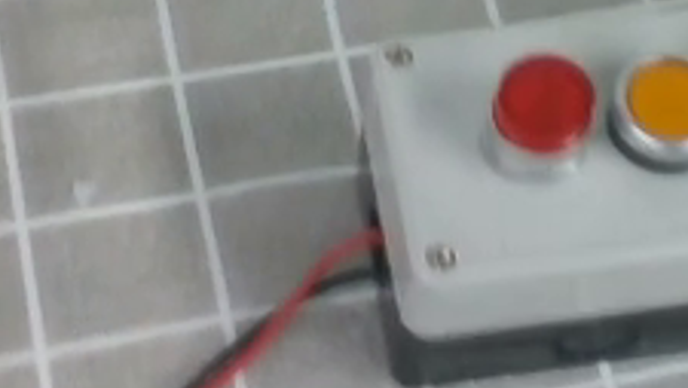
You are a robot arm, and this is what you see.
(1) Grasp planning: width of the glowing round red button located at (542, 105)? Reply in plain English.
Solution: In reality, the glowing round red button located at (542, 105) is 2.4 centimeters wide.
